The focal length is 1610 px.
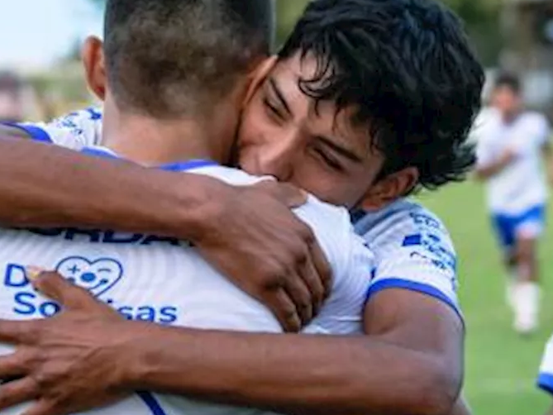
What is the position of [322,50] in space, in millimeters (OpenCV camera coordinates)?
(79, -268, 2737)

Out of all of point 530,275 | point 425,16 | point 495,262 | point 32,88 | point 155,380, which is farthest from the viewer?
point 32,88

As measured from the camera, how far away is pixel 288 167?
2.69 metres

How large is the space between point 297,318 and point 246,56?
414 millimetres

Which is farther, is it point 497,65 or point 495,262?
point 497,65

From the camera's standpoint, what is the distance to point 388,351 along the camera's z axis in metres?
2.40

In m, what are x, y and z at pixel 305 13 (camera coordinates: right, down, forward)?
(0.05, -0.34, 2.83)

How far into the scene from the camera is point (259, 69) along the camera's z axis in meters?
2.52

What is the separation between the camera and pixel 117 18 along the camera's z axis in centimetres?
246

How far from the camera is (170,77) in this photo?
241 cm

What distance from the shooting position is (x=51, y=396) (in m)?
2.30

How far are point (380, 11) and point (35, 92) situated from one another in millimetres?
56333

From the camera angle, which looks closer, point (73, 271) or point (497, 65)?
point (73, 271)

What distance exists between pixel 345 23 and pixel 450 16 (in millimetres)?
195

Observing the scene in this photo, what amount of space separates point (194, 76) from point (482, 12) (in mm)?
62811

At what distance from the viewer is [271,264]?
7.60 feet

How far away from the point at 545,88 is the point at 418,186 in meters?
62.7

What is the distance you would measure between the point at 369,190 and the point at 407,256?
0.23 m

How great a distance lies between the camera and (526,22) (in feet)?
216

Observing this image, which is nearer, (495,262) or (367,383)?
(367,383)

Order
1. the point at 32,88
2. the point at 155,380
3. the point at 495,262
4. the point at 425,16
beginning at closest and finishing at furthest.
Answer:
the point at 155,380
the point at 425,16
the point at 495,262
the point at 32,88

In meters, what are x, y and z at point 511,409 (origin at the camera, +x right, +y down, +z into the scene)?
(1.43, 1.23, 9.82)

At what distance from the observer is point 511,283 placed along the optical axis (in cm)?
1532
